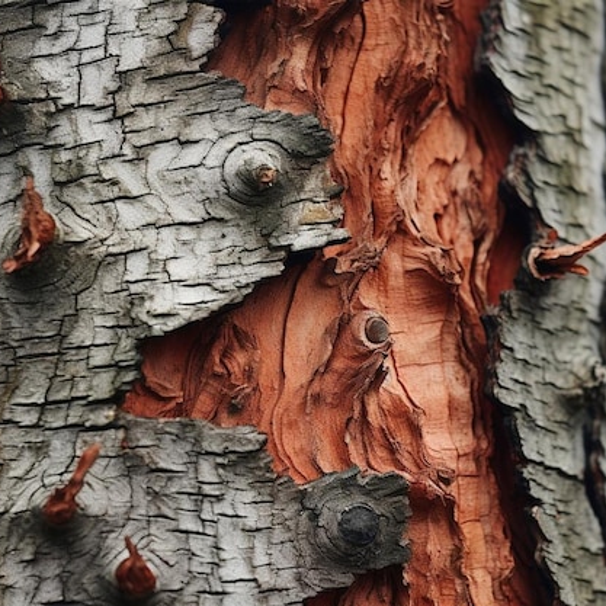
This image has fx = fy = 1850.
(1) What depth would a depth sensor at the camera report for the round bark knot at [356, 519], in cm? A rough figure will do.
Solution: 68
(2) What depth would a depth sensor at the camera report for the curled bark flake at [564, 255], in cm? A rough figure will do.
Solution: 76
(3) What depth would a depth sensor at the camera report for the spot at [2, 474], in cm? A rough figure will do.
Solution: 69
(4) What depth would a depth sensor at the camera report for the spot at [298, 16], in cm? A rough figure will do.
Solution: 74
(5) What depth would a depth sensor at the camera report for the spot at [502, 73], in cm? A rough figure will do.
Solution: 79
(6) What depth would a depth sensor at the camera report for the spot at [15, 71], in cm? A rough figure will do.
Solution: 72
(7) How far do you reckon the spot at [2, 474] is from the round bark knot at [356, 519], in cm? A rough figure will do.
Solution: 13
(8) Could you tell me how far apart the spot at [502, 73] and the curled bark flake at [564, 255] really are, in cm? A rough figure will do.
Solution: 9
